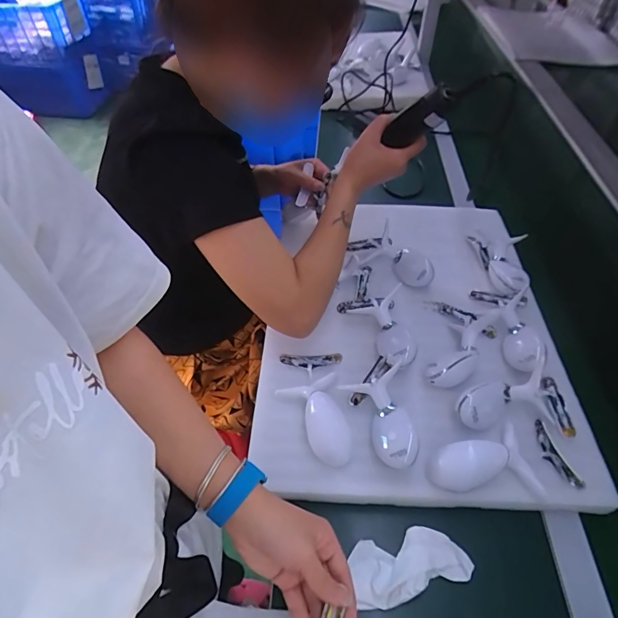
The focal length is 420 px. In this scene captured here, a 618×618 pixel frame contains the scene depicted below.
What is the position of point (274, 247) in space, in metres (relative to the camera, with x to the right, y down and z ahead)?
(-0.043, -0.077, 0.531)

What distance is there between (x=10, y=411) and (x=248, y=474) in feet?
0.831

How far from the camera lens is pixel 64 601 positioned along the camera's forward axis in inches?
8.34

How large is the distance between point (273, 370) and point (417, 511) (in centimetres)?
24.8

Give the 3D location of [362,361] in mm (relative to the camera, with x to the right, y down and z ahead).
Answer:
(74, 72, 574)

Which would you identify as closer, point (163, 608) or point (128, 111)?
point (163, 608)

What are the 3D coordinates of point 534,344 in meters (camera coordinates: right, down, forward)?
(0.303, 0.047, 0.565)

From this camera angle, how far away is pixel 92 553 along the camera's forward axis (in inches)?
8.50

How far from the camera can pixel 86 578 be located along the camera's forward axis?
0.713 ft

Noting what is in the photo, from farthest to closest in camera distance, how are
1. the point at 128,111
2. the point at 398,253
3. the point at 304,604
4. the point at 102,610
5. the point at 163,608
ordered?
the point at 398,253, the point at 128,111, the point at 304,604, the point at 163,608, the point at 102,610

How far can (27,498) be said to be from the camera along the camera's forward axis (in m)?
0.195

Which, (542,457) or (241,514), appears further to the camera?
(542,457)

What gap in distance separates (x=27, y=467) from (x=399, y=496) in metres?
0.375

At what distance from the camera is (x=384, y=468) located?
0.478 meters

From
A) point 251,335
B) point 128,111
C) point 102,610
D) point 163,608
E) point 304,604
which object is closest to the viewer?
point 102,610

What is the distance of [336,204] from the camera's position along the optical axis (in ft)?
1.864

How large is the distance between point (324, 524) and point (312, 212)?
541 millimetres

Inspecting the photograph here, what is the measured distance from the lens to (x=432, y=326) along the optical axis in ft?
2.043

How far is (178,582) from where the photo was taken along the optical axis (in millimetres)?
345

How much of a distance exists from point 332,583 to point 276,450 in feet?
0.559

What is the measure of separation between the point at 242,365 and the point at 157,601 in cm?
47.4

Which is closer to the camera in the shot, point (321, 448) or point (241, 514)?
point (241, 514)

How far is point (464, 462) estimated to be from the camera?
0.458 metres
